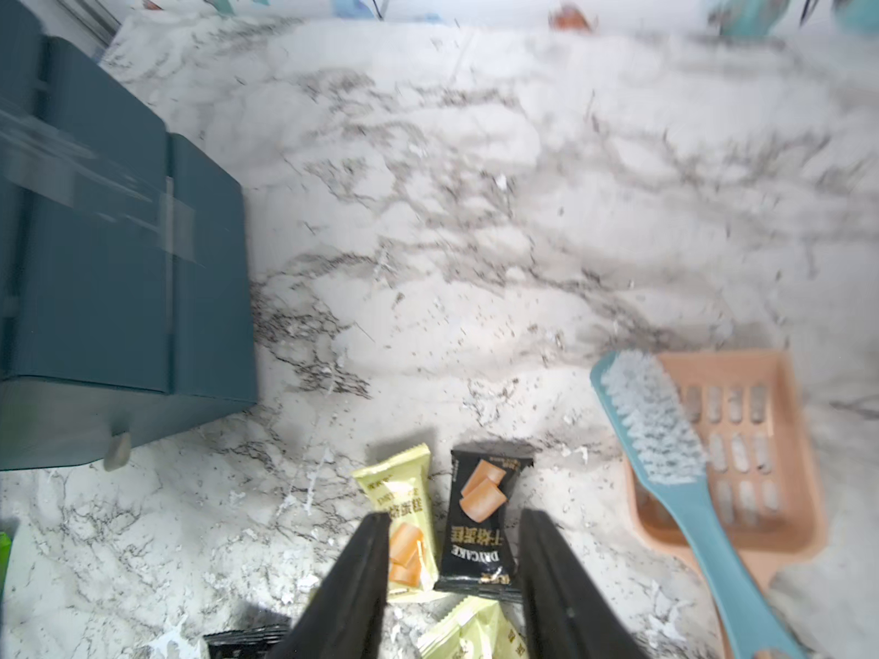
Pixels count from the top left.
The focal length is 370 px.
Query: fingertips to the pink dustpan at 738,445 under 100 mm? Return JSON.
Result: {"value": false}
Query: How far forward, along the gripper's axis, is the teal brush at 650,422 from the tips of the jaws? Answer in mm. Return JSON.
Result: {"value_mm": 89}
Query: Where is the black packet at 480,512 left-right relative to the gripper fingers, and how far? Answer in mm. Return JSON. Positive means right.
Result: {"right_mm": 19}
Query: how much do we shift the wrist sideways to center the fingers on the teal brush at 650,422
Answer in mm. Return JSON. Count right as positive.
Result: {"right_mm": 105}
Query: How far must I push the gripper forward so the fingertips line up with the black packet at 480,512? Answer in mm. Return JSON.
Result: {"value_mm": 84}
